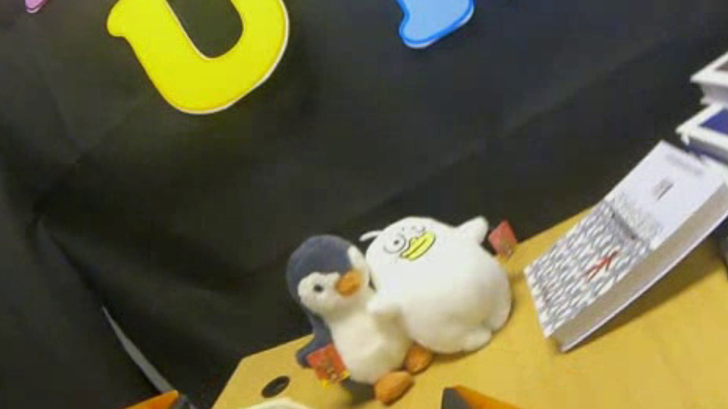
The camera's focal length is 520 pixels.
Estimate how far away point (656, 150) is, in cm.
56.4
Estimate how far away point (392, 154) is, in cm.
77.7
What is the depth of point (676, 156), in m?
0.51
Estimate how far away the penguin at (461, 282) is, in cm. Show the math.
True size ≈ 16.0 cm
Opposite edges: (376, 288), (507, 280)
Apparent size = sqrt((507 - 376)^2 + (288 - 280)^2) = 131 px
Depth = focal length * true size / apparent size = 520 * 16.0 / 131 = 63.5 cm
